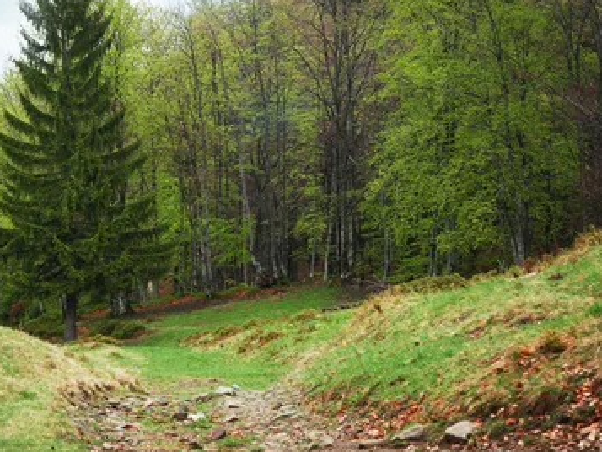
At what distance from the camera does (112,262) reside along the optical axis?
2966cm

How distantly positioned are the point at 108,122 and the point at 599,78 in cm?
2262

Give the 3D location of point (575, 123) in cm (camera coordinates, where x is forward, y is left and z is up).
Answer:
(2446, -1076, 406)

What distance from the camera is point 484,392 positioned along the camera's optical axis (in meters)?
9.90

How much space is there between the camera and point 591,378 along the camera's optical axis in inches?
357

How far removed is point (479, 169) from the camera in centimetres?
2926

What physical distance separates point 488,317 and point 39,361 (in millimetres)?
10864

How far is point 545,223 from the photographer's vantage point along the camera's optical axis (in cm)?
3053

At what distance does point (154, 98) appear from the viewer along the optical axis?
39315 mm

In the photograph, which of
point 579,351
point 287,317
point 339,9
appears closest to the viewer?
point 579,351

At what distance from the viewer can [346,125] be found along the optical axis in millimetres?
35998

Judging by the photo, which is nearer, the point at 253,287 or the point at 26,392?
the point at 26,392

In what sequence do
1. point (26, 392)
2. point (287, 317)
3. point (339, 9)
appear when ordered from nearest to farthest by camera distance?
point (26, 392) → point (287, 317) → point (339, 9)

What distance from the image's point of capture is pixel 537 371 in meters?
9.84

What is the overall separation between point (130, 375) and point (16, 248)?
44.8 feet

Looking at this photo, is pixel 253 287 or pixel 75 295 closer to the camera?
pixel 75 295

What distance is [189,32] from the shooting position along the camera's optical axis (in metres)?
40.4

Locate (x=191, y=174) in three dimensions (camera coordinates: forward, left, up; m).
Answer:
(40.66, 7.54, 3.54)

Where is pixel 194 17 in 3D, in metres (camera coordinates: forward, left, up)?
(41.68, 7.58, 14.86)

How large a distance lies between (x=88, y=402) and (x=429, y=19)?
25379 mm

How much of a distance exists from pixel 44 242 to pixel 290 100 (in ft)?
63.2

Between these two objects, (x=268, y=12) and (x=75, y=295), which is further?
(x=268, y=12)

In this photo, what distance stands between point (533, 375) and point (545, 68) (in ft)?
75.3
